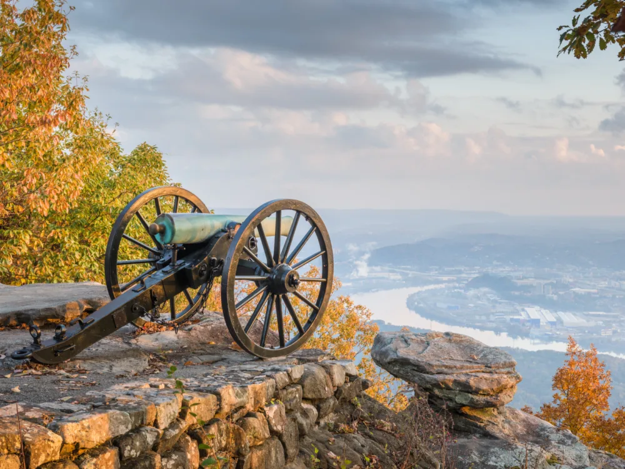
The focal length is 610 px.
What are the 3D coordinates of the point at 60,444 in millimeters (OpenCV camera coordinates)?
(-1406, 1172, 3438)

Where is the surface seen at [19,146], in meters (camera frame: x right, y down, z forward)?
(-5.85, -1.75, 12.26)

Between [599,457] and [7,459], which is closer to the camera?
[7,459]

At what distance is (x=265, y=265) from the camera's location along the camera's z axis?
628 centimetres

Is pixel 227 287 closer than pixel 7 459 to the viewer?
No

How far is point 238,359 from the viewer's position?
21.4 ft

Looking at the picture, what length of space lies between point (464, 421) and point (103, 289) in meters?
5.73

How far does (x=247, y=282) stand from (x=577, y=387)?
16.6 metres

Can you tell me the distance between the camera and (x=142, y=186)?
17.0 meters

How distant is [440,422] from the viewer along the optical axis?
8.45m

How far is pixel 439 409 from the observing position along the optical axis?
9391 mm

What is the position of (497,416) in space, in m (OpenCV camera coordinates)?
(2.94, 2.90, 9.80)

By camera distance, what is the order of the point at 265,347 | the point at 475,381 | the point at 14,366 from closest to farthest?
the point at 14,366 < the point at 265,347 < the point at 475,381

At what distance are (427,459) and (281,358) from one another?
200 cm

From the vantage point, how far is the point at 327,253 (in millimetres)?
6859

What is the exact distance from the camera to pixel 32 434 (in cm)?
336

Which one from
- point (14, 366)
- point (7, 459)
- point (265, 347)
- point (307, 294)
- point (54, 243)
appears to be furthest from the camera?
point (307, 294)

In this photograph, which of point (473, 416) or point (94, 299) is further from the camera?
point (473, 416)

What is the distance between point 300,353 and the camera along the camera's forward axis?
692cm

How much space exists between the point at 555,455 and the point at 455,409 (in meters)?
1.58

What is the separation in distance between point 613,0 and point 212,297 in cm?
2217

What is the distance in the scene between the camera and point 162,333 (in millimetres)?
7125

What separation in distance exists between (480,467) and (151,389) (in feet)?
18.2
